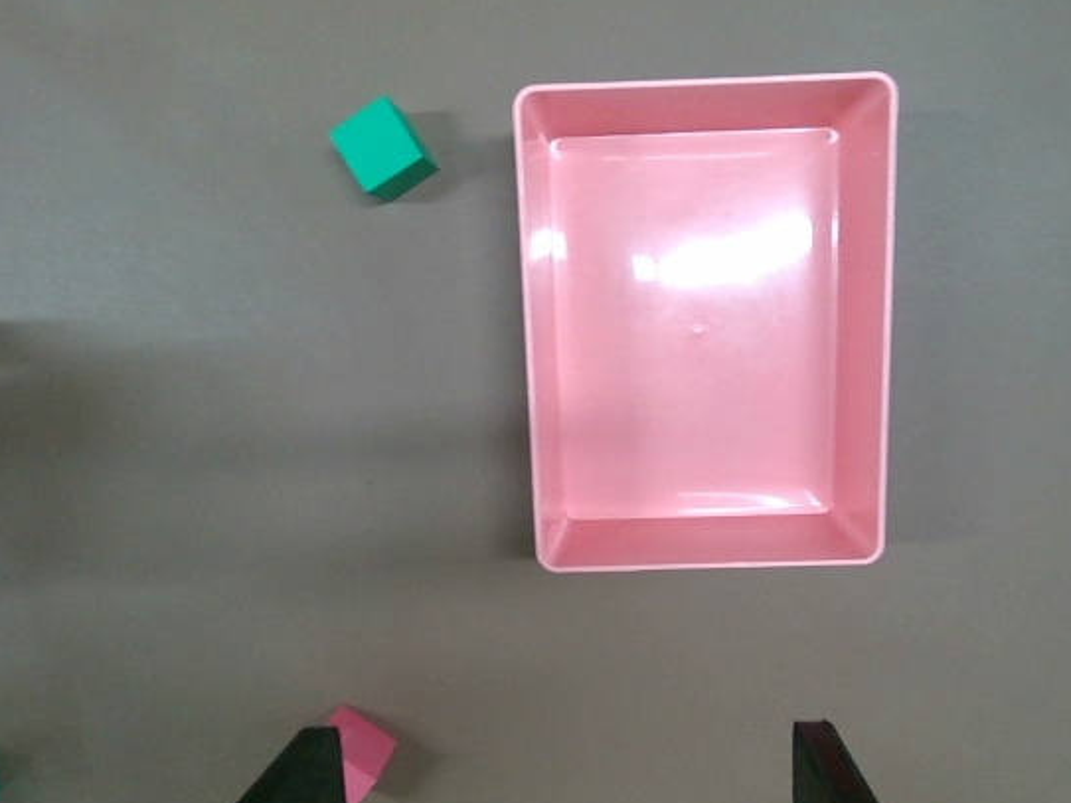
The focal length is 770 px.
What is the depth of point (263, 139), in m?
0.580
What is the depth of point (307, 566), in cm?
64.6
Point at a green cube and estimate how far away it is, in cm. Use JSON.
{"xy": [380, 145], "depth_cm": 53.2}
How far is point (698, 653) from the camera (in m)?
0.654
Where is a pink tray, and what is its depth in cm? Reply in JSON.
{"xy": [704, 216], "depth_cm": 58.2}
